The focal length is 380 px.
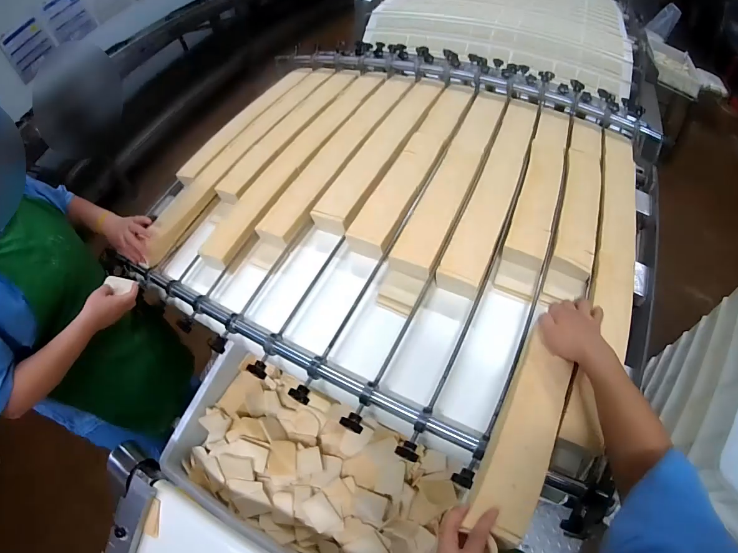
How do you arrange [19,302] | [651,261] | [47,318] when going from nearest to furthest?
[19,302], [47,318], [651,261]

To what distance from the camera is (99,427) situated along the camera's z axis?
29.17 inches

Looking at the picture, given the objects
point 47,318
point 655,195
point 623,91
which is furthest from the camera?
point 623,91

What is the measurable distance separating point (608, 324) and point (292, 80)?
3.647 ft

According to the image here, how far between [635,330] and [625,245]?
165 mm

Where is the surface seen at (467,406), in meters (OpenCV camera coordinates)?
(0.154, 0.197, 0.554)

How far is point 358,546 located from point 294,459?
0.23m

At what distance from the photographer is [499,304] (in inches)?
24.92

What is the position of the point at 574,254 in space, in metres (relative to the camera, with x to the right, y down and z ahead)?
(0.368, -0.046, 0.616)

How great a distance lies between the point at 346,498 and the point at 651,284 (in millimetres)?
743

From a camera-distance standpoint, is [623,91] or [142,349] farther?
[623,91]

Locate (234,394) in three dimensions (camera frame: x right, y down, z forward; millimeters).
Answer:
(-322, 280, 846)

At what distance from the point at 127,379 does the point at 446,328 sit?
761mm

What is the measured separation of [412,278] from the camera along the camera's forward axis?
66.0 centimetres

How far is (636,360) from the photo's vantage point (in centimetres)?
54.3

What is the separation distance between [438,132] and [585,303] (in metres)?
0.51

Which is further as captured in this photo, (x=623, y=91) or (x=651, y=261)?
(x=623, y=91)

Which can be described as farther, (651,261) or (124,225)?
(124,225)

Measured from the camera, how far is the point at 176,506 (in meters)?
0.54

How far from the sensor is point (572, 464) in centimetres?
49.1

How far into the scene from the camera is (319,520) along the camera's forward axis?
0.65 m

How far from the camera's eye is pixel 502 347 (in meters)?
0.59

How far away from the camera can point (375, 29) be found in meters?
1.44
